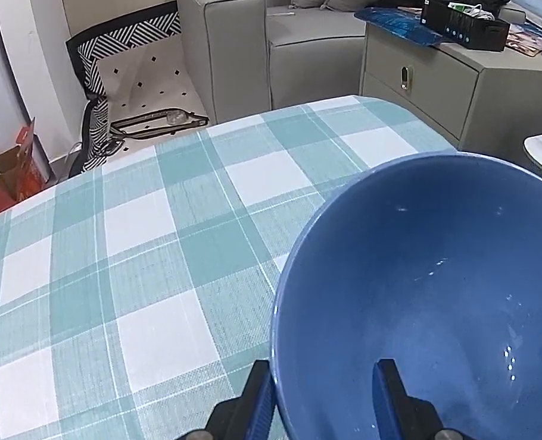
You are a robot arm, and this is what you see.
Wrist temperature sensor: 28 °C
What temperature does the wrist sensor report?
The wrist sensor reports 28 °C.
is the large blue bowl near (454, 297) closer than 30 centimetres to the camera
Yes
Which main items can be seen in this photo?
Bowl, checked tablecloth, chair, sofa, cabinet, black basket, gripper fingers
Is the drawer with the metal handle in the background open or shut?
The drawer is shut.
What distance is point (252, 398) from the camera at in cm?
About 9.6 centimetres
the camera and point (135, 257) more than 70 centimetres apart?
No
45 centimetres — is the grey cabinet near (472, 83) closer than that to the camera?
No
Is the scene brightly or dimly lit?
The scene is brightly lit.
